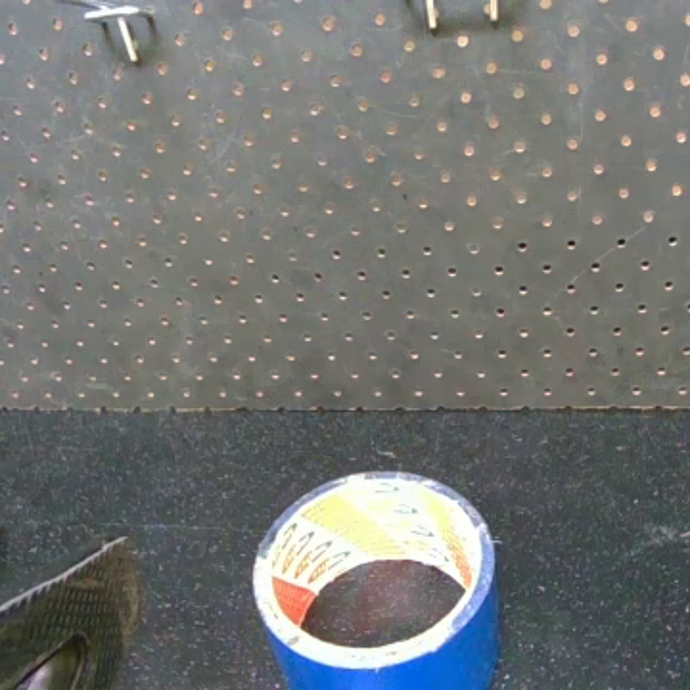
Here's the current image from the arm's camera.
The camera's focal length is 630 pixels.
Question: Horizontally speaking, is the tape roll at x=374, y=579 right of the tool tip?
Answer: no

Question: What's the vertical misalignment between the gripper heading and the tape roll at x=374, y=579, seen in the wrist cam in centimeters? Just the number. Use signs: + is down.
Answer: 15.1

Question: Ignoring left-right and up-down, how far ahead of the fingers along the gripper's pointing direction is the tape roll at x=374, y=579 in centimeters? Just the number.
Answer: 12.6

